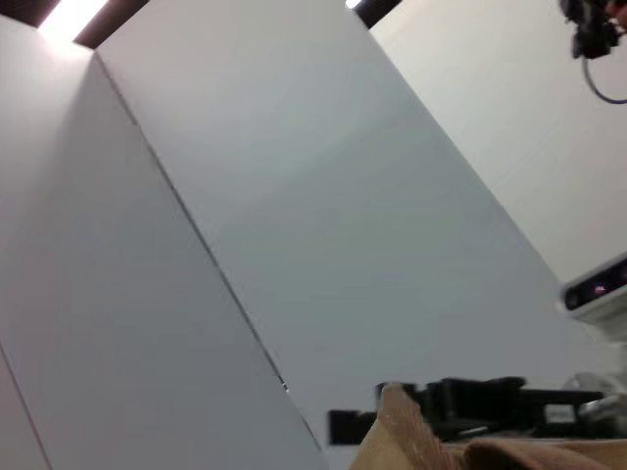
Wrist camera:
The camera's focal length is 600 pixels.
So how far is the point at (x=232, y=113) from the point at (x=132, y=81)?
1: 281 millimetres
2: 190 millimetres
2
I'd like the distance from the camera to the point at (x=586, y=132).
1: 1638 millimetres
2: 3227 millimetres
1
So how far away from us is the point at (x=132, y=81) in this picture?
1: 1695 millimetres
2: 2853 millimetres
3: 1007 millimetres
3
